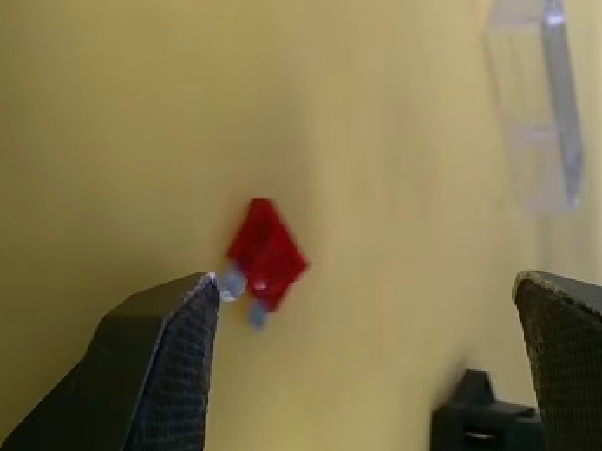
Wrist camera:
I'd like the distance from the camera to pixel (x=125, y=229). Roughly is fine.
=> 10 cm
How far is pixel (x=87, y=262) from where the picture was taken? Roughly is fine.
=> 9 cm
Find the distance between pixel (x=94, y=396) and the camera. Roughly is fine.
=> 6 cm
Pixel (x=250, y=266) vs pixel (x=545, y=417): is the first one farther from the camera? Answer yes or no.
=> Yes
